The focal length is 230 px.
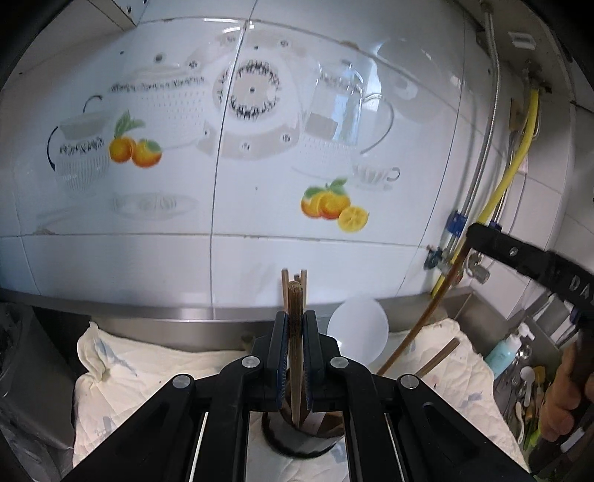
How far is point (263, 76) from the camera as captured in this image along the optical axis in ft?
0.57

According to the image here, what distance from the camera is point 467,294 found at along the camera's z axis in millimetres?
495

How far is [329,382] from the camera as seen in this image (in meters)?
0.07

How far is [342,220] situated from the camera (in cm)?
29.0

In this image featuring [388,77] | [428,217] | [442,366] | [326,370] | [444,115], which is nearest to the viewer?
[326,370]

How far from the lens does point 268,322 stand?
1.001ft

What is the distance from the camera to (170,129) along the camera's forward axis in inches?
6.85

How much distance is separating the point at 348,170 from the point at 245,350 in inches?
11.36

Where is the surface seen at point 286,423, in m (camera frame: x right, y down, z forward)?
(-0.011, 0.167, 0.185)

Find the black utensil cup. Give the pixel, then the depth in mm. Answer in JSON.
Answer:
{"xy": [297, 443], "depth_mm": 191}

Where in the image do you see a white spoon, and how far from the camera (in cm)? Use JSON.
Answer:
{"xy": [358, 336], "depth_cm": 25.1}

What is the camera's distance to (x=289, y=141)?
21.9cm

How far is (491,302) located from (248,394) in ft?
2.21

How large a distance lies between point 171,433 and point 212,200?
223 mm

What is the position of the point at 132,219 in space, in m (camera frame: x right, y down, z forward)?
(-0.185, -0.043, 0.206)

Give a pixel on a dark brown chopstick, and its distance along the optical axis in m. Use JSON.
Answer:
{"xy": [296, 356], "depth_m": 0.124}

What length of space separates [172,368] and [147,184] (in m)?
0.27

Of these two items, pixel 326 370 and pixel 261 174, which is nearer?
pixel 326 370

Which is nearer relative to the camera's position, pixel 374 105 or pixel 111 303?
pixel 374 105

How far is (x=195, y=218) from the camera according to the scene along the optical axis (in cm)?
23.2

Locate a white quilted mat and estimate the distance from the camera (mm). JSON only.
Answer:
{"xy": [122, 375], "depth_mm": 244}
